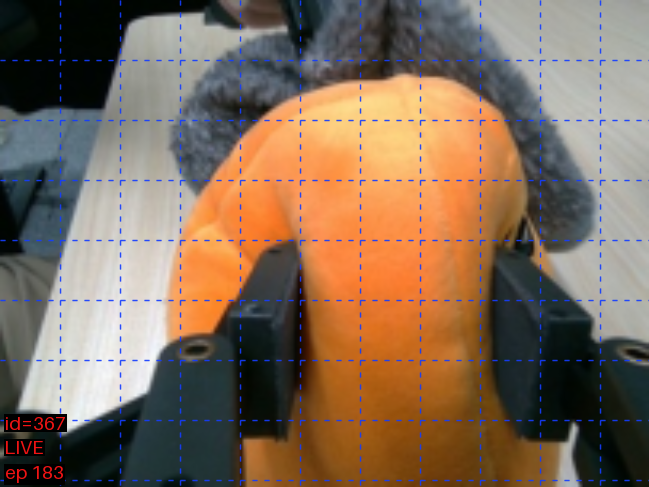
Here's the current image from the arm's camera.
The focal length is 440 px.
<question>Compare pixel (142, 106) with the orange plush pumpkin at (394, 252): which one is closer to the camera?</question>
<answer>orange plush pumpkin at (394, 252)</answer>
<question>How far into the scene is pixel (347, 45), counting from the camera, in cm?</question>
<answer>13</answer>
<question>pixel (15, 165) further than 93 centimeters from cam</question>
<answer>yes</answer>
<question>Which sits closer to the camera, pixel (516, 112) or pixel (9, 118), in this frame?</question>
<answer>pixel (516, 112)</answer>
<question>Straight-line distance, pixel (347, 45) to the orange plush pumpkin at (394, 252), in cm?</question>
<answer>8</answer>
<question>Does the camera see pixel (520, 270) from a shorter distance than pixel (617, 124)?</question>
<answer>yes</answer>
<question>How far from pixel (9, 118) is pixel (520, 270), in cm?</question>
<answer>186</answer>
